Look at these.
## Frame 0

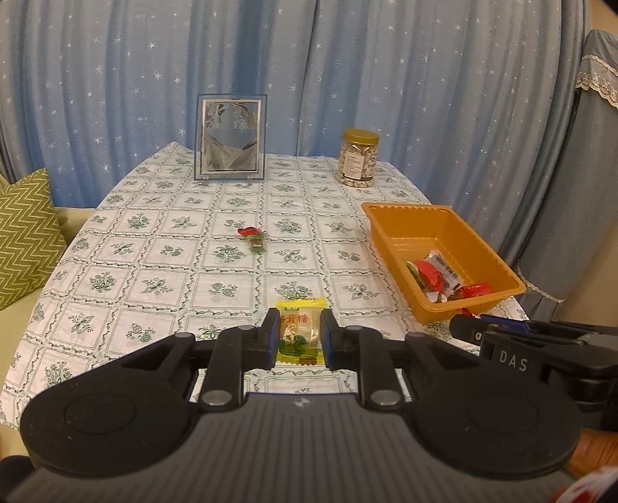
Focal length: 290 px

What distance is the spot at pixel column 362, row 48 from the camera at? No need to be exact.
Around 779 mm.
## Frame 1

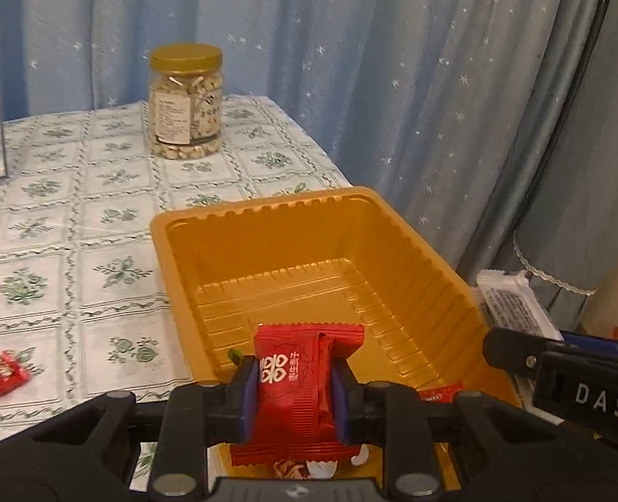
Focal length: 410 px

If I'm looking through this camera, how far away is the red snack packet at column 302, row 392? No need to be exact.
128 mm from the camera.
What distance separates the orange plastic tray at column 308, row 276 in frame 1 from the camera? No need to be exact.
Maybe 383 mm.
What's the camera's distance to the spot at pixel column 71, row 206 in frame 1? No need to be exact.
Depth: 405 mm.
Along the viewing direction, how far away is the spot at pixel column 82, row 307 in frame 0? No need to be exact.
Its depth is about 321 mm.
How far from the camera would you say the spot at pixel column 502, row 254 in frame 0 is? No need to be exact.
The depth is 1301 mm.
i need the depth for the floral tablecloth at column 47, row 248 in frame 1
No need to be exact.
Its depth is about 348 mm.
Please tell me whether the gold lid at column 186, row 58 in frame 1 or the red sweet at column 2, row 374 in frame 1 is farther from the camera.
The gold lid, I'd say.
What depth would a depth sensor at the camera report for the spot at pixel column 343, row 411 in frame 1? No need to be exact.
The spot at pixel column 343, row 411 in frame 1 sits about 100 mm away.
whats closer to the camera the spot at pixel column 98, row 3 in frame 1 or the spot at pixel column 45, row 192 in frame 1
Closer: the spot at pixel column 45, row 192 in frame 1
